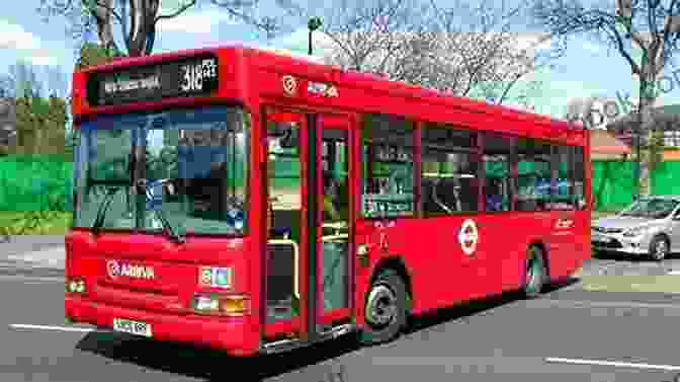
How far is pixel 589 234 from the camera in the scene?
13.9 m

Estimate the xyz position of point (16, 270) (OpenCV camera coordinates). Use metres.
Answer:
(-7.02, 1.71, 16.20)

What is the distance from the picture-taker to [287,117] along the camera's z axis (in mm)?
6977

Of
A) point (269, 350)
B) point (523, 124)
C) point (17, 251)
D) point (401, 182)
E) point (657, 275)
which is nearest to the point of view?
point (269, 350)

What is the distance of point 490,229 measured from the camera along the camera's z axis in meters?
10.5

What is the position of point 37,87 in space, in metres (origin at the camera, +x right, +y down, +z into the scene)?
(-27.61, -9.43, 68.25)

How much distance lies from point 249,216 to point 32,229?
20659mm

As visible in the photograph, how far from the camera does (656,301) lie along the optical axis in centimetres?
1221

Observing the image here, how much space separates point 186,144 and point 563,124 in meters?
8.21

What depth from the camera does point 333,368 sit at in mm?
7344

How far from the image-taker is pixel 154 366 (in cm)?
733

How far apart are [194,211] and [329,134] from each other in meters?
1.70

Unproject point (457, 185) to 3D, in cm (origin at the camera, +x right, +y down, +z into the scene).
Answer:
(153, -7, 969)

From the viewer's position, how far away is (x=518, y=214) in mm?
11258

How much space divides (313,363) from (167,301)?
5.87ft

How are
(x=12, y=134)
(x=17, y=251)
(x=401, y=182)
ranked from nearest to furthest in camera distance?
(x=401, y=182)
(x=17, y=251)
(x=12, y=134)

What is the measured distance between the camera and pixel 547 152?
12.3 metres

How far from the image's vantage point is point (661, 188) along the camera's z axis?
1151 inches

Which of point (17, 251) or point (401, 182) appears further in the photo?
point (17, 251)

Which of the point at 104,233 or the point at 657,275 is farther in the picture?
the point at 657,275

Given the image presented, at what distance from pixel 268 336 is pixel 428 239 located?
10.1 ft

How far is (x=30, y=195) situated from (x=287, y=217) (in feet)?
86.6

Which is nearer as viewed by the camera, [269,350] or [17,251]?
[269,350]
